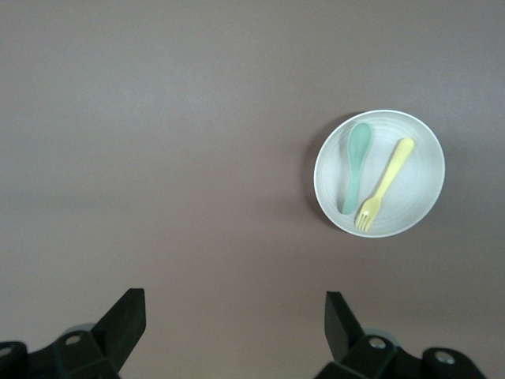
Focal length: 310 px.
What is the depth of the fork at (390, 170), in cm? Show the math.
True size: about 16.3 cm
Edge pixels: (359, 228), (409, 137)
Apparent size = sqrt((409 - 359)^2 + (228 - 137)^2) = 104 px
Distance = focal length * true size / apparent size = 310 * 16.3 / 104 = 48.6 cm
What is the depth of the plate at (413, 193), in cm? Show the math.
True size: about 20.0 cm
Edge pixels: (314, 173), (444, 173)
Apparent size = 444 - 314 = 130 px
Distance = focal length * true size / apparent size = 310 * 20.0 / 130 = 47.7 cm
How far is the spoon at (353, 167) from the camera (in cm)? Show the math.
True size: about 14.8 cm
Edge pixels: (344, 214), (363, 123)
Apparent size = sqrt((363 - 344)^2 + (214 - 123)^2) = 93 px
Distance = focal length * true size / apparent size = 310 * 14.8 / 93 = 49.3 cm
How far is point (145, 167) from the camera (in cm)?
50.2
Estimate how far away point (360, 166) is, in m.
0.48
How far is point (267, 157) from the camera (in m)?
0.49
